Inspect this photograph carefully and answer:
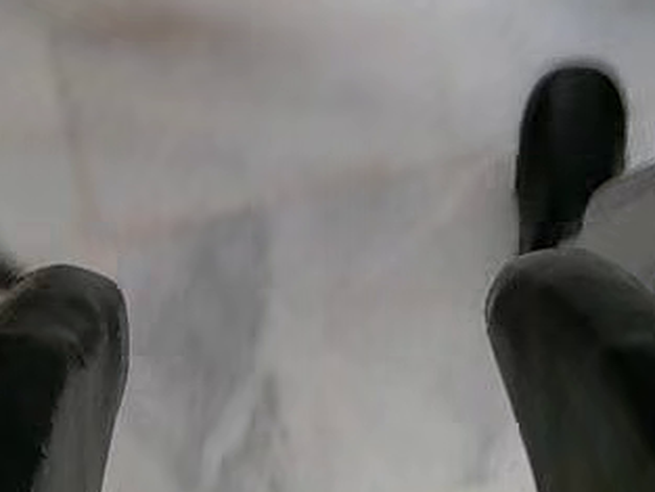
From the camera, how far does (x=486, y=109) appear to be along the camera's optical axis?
0.615 metres

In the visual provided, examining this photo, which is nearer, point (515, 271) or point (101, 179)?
point (515, 271)

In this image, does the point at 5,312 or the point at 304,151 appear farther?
the point at 304,151

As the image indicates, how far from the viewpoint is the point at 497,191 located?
0.622m

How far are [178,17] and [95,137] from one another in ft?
0.357

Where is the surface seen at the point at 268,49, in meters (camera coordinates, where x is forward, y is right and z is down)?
(0.616, -0.042, -0.142)

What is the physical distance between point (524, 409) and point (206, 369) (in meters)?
0.574

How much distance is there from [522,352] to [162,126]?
0.560 meters

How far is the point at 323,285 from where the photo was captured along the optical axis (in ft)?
2.096

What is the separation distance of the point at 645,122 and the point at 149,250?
0.369 metres

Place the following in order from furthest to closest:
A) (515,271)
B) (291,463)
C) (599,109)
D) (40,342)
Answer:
(291,463) → (599,109) → (515,271) → (40,342)

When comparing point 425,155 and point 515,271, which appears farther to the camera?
point 425,155

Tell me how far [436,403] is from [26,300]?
58.6cm

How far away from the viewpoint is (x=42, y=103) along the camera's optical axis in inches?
24.83

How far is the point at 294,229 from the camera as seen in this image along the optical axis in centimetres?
63.4

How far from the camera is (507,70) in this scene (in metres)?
0.610

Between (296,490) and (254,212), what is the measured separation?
0.723 feet

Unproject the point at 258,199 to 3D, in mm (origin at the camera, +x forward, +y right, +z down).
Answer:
(632, -51, -34)

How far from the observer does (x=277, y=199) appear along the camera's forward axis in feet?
2.072

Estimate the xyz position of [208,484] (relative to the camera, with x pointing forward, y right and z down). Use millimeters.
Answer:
(667, -94, 190)

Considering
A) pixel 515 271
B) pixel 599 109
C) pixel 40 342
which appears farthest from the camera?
pixel 599 109

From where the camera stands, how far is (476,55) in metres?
0.610

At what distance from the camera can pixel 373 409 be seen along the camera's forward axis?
0.650 meters
